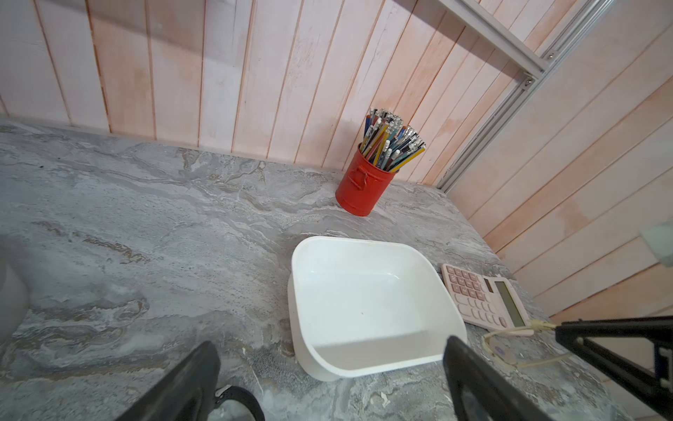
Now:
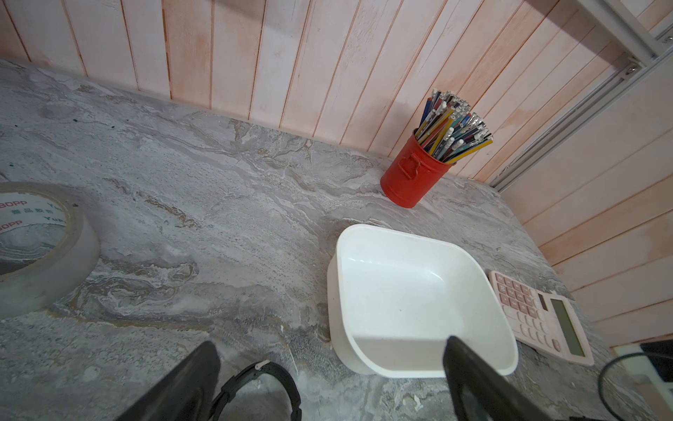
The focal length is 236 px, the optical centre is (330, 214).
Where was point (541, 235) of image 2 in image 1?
[484, 226]
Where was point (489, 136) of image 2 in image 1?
[422, 144]
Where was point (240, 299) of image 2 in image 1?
[197, 328]
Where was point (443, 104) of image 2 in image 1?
[378, 120]
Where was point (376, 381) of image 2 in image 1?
[344, 386]
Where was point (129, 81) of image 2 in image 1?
[60, 117]
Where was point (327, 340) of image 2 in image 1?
[291, 354]
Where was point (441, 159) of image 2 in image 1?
[384, 168]
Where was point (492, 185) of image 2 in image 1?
[439, 187]
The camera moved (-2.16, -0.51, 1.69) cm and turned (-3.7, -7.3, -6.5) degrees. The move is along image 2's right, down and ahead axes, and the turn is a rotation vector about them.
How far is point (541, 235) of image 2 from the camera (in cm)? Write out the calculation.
Same point in image 1: (484, 226)
Lens distortion: small
Without the rotation = (484, 226) rotated by (3.7, 7.3, 6.5) degrees = (528, 232)
Disparity in x = 528 − 541 = -13 px
Pixels from centre = 528 − 330 = 198 px
Depth = (focal length × move right − pixels from centre × move ahead) / disparity = (236 × (-2.16) − 198 × 1.69) / (-13) = (-509.76 − 334.62) / (-13) = -844.38 / (-13) = 65.0 cm
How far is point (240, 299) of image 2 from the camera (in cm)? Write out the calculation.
Same point in image 1: (197, 328)
Lens distortion: small, but non-square pixels can throw off triangulation
Depth ≈ 26.3 cm
